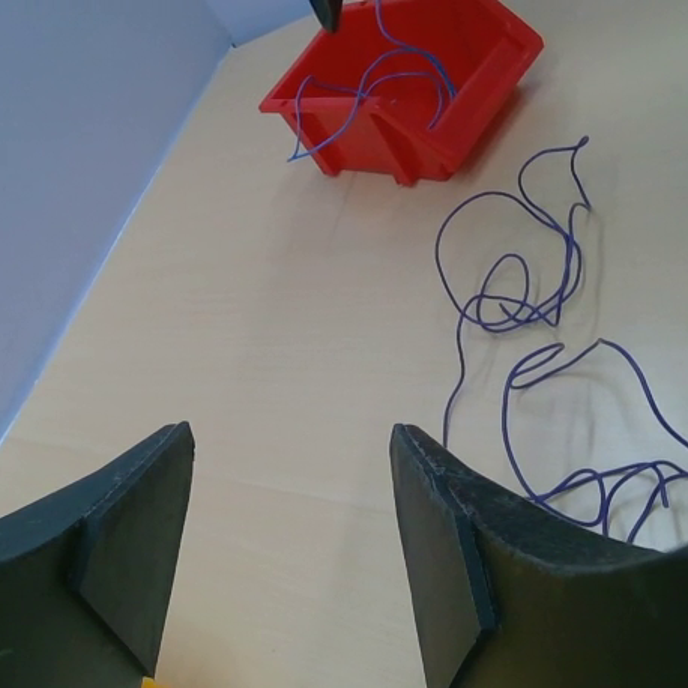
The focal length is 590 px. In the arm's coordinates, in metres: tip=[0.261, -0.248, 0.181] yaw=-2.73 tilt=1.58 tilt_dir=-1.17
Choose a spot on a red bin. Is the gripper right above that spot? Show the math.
Red bin: at (460, 129)
Going straight down, the gripper lands at: (512, 607)
Gap right in the image ≈ 0.047 m (measured in the arm's xy plane; from this camera angle, the point appears left of the landing spot)
Gap up in the image ≈ 0.288 m
Image right, in the arm's axes = (cos(yaw), sin(yaw)) = (cos(-2.73), sin(-2.73)) = (-0.916, -0.400)
Image up, in the arm's axes = (-sin(yaw), cos(yaw)) = (0.400, -0.916)
Move = gap right × image right + gap up × image up = 0.047 × (-0.916, -0.400) + 0.288 × (0.400, -0.916) = (0.072, -0.283) m
Goal = tip + move = (0.261, -0.248) + (0.072, -0.283) = (0.333, -0.531) m
Distance to move = √(0.072² + (-0.283)²) = 0.292 m
Lined up (within 0.02 m)? 0.292 ≥ 0.02, so no
